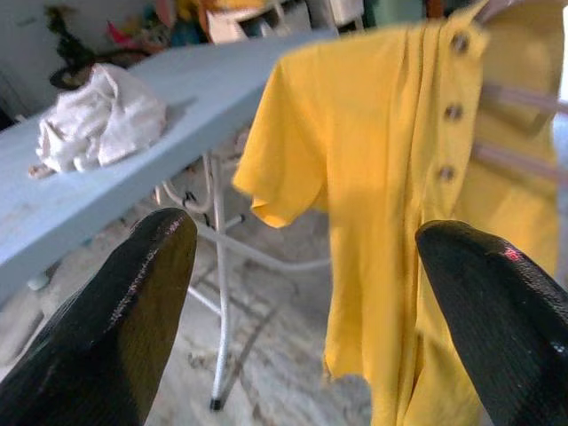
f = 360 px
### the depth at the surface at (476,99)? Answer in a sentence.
Relative to the camera, the surface at (476,99) sits at a depth of 240 mm.

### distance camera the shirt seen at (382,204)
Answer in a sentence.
The range from the camera to the shirt seen at (382,204) is 326 mm.

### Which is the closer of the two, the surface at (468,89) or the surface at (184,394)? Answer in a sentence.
From the camera's viewpoint, the closer of the surface at (468,89) and the surface at (184,394) is the surface at (468,89).

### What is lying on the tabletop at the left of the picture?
It is a crumpled white cloth.

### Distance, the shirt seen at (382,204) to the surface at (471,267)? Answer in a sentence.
Between the shirt seen at (382,204) and the surface at (471,267), the distance is 254 mm.

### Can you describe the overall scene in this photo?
A yellow buttoned garment hangs beside a long table with a pale blue-grey top and white metal legs. A crumpled white cloth lies on the table, and assorted blurry items sit in the background. Two dark gripper fingers reach in from the lower corners.

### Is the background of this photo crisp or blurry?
Blurry

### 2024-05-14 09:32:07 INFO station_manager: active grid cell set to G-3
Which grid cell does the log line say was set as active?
G-3

